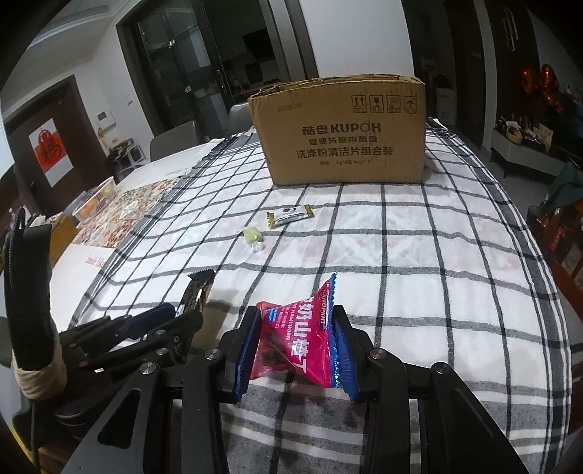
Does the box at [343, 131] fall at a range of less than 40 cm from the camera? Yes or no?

yes

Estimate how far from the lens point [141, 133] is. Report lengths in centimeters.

approx. 159.6 cm

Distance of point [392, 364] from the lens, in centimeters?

approx. 6.8 cm

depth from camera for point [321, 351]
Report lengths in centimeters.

approx. 9.2 cm

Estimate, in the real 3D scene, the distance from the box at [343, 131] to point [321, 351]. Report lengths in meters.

approx. 0.263 m

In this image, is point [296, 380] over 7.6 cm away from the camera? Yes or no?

yes

